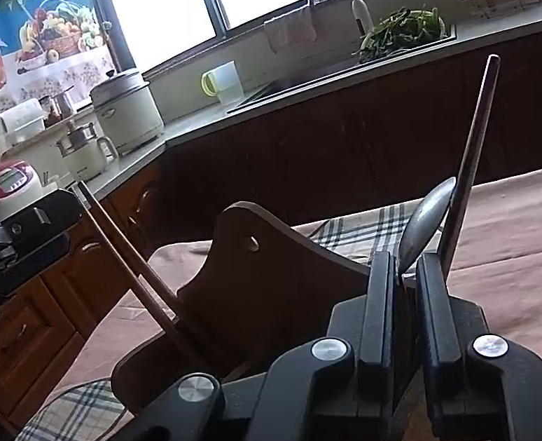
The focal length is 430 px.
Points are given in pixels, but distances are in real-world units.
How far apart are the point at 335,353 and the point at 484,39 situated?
116.2 centimetres

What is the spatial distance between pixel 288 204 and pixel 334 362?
1.409m

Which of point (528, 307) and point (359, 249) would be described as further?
point (359, 249)

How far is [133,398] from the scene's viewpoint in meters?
0.191

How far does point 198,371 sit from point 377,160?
1167 millimetres

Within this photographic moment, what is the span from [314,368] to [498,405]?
0.114 feet

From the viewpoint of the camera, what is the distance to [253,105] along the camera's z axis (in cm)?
138.8

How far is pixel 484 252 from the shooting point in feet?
1.140

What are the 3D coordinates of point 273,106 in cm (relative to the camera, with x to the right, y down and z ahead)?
(0.2, -34.9, 131.7)

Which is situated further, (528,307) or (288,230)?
(528,307)

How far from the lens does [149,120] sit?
171.0cm

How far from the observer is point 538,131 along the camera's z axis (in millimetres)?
1034

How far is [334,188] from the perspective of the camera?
1391 mm

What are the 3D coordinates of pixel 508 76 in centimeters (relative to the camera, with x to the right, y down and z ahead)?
(63.7, -38.6, 99.5)

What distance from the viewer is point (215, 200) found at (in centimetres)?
159.4

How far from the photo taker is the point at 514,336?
258 millimetres

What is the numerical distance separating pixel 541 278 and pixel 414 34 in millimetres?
1164

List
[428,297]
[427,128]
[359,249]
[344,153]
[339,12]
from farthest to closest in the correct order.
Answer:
[339,12]
[344,153]
[427,128]
[359,249]
[428,297]

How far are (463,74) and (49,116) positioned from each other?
1694mm

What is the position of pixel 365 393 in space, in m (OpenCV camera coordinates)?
(0.016, 0.034, 0.077)

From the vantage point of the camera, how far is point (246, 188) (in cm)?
151.5

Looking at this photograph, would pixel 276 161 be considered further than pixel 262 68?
No

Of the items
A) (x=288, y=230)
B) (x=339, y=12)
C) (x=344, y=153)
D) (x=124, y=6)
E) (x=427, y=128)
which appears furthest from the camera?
(x=124, y=6)
